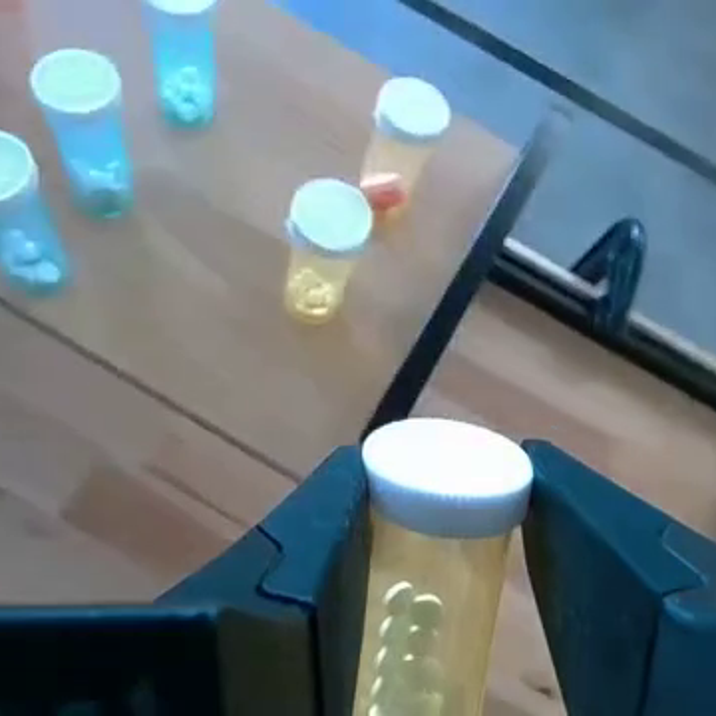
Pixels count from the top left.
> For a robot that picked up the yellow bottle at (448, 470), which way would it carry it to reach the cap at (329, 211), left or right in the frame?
Left
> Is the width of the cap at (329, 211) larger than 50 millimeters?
No
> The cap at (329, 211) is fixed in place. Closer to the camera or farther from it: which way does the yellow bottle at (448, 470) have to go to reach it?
Farther
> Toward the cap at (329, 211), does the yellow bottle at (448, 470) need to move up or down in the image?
Up
